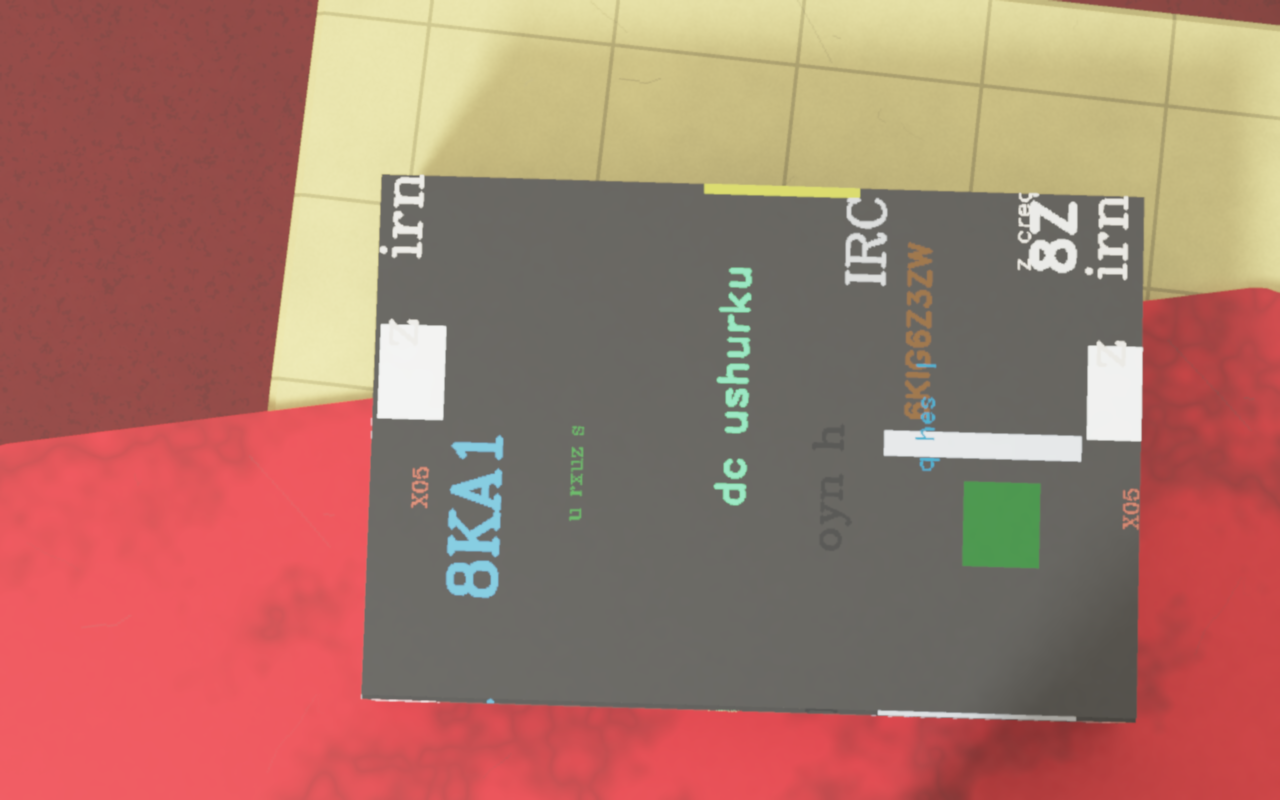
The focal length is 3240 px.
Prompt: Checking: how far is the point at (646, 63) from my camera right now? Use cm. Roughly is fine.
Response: 82 centimeters

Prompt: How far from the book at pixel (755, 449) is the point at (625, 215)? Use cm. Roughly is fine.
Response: 6 centimeters

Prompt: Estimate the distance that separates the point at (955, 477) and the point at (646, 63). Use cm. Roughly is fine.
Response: 13 centimeters

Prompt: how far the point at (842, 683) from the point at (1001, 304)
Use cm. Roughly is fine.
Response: 10 centimeters

